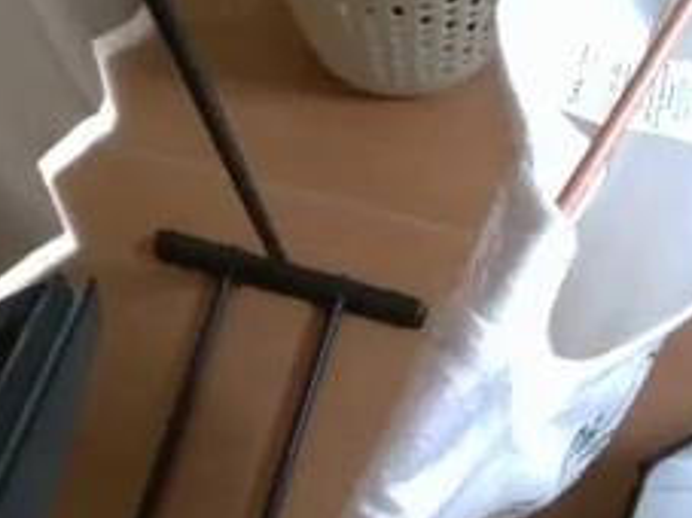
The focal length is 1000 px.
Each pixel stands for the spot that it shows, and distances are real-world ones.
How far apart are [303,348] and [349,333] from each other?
67mm

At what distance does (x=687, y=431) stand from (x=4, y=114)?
957 millimetres

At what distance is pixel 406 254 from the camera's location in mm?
1414

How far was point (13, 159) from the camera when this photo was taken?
1265 mm

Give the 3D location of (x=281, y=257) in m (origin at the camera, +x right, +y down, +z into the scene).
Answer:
(-0.084, 0.000, 1.315)

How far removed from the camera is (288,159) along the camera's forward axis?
1490mm

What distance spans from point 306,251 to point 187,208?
18.8 centimetres

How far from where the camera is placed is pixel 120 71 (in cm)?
156.3

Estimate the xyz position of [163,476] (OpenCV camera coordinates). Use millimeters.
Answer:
(-245, 293, 1315)

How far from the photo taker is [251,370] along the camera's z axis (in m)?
1.36

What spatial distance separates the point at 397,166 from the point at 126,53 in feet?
1.51

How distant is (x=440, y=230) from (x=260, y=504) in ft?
1.51

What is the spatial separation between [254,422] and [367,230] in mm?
320

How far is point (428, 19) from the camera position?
127.8cm

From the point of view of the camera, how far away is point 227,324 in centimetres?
139.1

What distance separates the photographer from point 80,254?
1.46m

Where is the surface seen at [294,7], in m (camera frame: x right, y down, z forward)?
(-0.068, -0.331, 1.350)

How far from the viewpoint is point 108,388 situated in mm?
1376
